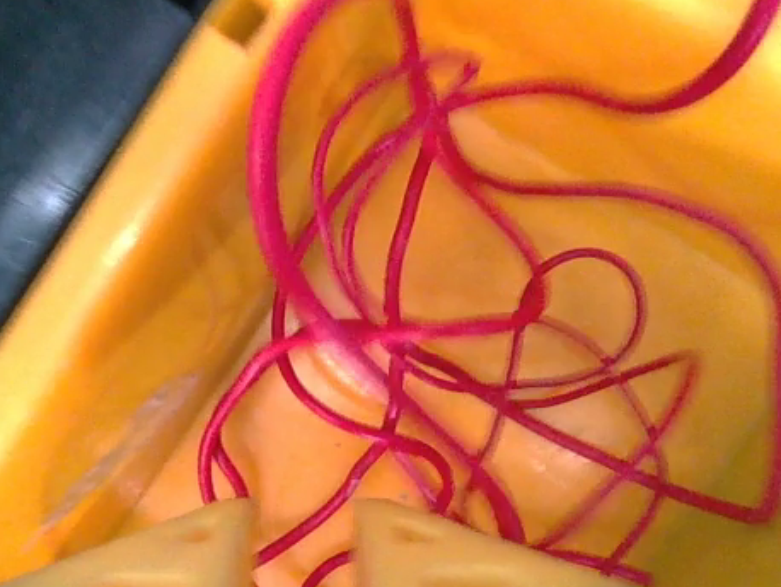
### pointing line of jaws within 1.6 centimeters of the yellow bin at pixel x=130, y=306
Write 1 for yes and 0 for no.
0

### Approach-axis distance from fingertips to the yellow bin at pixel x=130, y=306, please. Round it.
1 centimeter

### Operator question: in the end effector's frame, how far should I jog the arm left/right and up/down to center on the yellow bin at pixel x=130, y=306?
left by 2.3 centimeters / up by 3.0 centimeters

